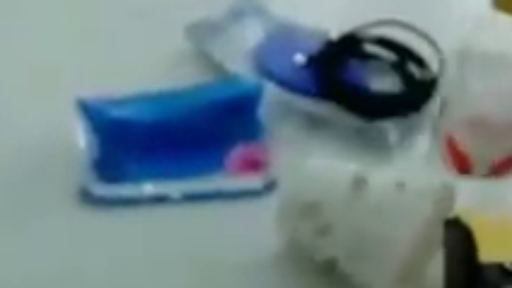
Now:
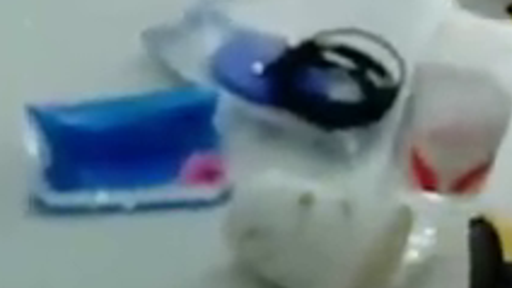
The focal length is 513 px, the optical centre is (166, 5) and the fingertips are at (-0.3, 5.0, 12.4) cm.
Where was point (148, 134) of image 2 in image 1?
[195, 126]
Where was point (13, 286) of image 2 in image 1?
[61, 276]
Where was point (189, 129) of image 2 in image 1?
[235, 121]
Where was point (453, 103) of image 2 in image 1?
[488, 92]
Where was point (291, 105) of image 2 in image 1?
[333, 96]
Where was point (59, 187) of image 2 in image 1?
[106, 179]
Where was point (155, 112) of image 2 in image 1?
[202, 104]
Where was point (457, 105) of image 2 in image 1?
[492, 93]
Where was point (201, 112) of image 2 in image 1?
[246, 104]
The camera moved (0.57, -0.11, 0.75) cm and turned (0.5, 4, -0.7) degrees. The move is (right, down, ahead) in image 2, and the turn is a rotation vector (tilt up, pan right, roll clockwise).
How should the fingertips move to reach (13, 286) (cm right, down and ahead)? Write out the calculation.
In image 1: (61, 276)
Lens distortion: too large to triangulate
Estimated depth: about 24.2 cm
Right of the camera: about -8.4 cm
Down from the camera: about 15.4 cm
Offset = (right, down, depth) - fingertips = (-8.4, 15.4, 24.2) - (-0.3, 5.0, 12.4) = (-8.1, 10.4, 11.8) cm
Between the fingers? no
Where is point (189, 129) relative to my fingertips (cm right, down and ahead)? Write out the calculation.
In image 1: (235, 121)
Lens distortion: small
With the camera's turn undone = (235, 121) rotated by (-0.5, -4, 0.7) degrees = (197, 126)
Disparity in x = 197 - 189 = 8 px, too small to triangulate
Estimated depth: about 33.9 cm
Right of the camera = (x - centre x) * depth / focal length = (189 - 166) * 33.9 / 513 = 1.5 cm
Down from the camera = (y - centre y) * depth / focal length = (129 - 5) * 33.9 / 513 = 8.2 cm
Offset = (right, down, depth) - fingertips = (1.5, 8.2, 33.9) - (-0.3, 5.0, 12.4) = (1.8, 3.2, 21.5) cm
Between the fingers? no
